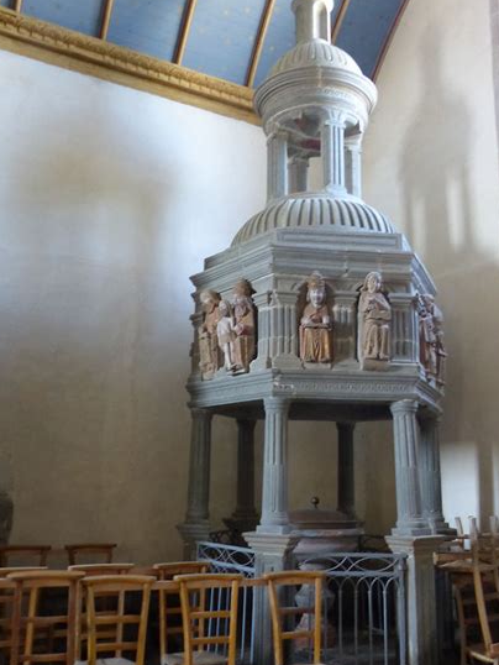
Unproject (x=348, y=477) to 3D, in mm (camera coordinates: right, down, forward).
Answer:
(951, 1390, 6959)

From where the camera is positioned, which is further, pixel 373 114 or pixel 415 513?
pixel 373 114

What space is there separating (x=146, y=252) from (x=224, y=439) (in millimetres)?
2051

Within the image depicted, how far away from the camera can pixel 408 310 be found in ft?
17.8

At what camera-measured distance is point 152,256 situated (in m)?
7.33

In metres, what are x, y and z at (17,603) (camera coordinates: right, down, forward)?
(-1.12, 1.31, 3.48)

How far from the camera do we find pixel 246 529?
654 cm

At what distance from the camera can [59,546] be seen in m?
6.35

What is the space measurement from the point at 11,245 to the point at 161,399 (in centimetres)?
202

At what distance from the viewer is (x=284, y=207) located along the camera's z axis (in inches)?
235

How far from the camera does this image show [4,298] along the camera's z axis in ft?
21.3

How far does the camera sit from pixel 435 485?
19.9 ft

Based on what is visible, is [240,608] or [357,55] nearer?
[240,608]

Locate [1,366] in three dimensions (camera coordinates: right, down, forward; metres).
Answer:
(-2.19, 0.30, 6.38)

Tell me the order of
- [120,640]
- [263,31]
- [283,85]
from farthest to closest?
[263,31] → [283,85] → [120,640]

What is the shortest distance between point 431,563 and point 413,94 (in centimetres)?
533

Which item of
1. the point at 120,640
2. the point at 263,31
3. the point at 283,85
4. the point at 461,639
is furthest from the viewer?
the point at 263,31

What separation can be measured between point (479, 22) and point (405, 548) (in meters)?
5.46

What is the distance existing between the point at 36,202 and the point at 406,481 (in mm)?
4230

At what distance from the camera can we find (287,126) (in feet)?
21.5

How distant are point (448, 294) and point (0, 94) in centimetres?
477

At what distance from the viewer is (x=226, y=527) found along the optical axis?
7031mm

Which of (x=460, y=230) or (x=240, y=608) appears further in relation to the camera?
(x=460, y=230)
